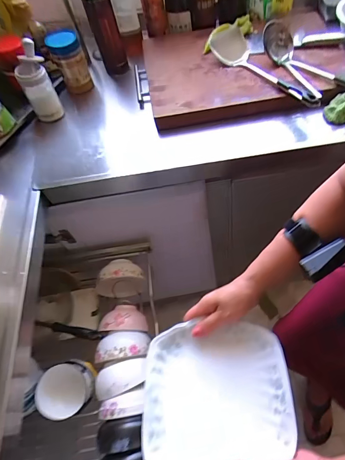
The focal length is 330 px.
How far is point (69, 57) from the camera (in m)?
0.74
